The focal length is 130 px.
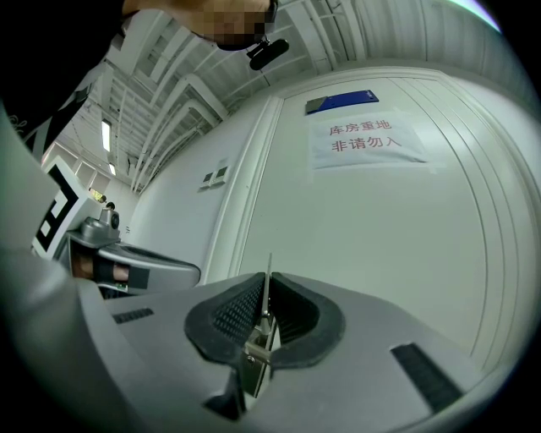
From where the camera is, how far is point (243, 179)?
0.406 metres

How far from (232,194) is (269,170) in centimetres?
14.1

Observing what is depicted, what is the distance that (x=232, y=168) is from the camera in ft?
1.622

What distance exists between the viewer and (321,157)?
1.022 ft

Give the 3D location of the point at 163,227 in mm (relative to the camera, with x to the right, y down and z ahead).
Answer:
(-739, 104, 720)

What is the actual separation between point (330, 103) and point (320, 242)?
0.521 m

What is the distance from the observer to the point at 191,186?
687mm

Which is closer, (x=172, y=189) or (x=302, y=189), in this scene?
(x=302, y=189)

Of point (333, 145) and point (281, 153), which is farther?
point (281, 153)

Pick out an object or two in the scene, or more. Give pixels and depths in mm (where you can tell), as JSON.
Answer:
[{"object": "blue sign", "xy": [340, 101], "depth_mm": 357}, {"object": "paper notice", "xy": [366, 140], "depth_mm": 261}, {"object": "thin metal key", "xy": [266, 298]}]

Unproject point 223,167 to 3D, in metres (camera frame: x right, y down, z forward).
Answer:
(-0.210, -0.199, 0.528)

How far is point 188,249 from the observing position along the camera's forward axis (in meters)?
0.449

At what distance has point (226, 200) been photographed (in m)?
0.388

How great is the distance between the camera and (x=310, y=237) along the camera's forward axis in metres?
0.252

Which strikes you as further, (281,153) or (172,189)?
(172,189)

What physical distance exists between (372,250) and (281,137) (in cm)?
45.3

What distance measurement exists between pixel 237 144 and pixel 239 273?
0.579 m

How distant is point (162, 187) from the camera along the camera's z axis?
4.119 ft
